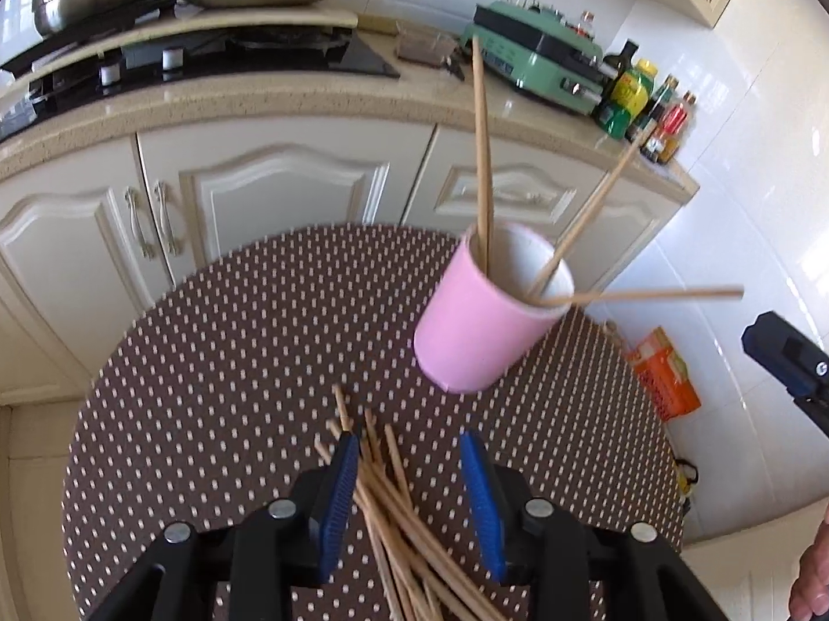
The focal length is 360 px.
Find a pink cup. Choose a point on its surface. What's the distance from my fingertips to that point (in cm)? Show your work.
Where the fingertips would meet: at (406, 444), depth ≈ 13.1 cm
Pink cup: at (477, 325), depth ≈ 21.7 cm
Ahead = object depth - fingertip depth = 21.7 - 13.1 = 8.6 cm
Right of the fingertips ≈ 4.3 cm
Down from the fingertips ≈ -5.0 cm
Distance = √(ahead² + right² + down²) = √(8.6² + 4.3² + (-5.0)²) = 10.8 cm
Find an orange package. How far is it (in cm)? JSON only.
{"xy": [657, 364], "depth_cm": 89.3}
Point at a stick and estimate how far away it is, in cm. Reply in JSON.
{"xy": [567, 244], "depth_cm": 22.3}
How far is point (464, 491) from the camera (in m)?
0.243
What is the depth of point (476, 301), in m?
0.205
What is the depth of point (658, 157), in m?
0.695
